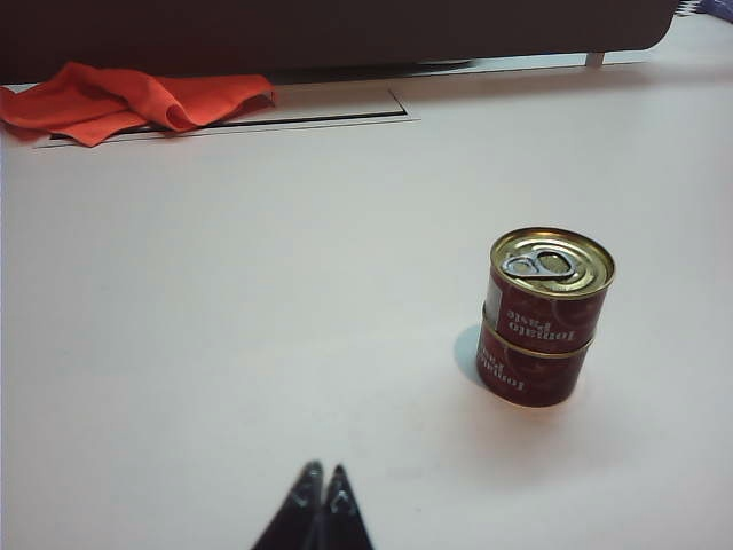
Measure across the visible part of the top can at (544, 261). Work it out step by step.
Real size ≈ 5.4 cm
Opposite edges: (490, 252), (614, 273)
Apparent size = √((614 - 490)² + (273 - 252)²) = 126 px
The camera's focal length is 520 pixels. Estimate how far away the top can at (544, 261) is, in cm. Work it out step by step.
Distance from the camera = focal length × real size / apparent size = 520 × 5.4 / 126 = 22.3 cm
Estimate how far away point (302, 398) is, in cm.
26.6
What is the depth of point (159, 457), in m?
0.239
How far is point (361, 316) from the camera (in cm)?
31.7
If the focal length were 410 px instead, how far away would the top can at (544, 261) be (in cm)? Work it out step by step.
Distance from the camera = focal length × real size / apparent size = 410 × 5.4 / 126 = 17.6 cm
